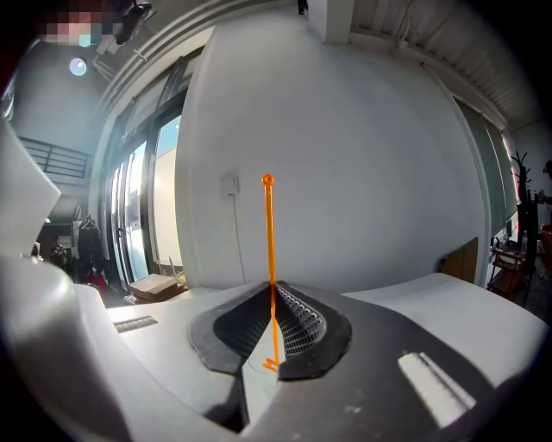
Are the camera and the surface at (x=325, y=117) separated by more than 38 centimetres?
Yes
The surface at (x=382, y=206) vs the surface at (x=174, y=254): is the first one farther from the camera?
No
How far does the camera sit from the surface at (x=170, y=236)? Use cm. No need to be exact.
107 centimetres
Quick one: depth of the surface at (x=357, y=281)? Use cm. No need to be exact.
50 centimetres
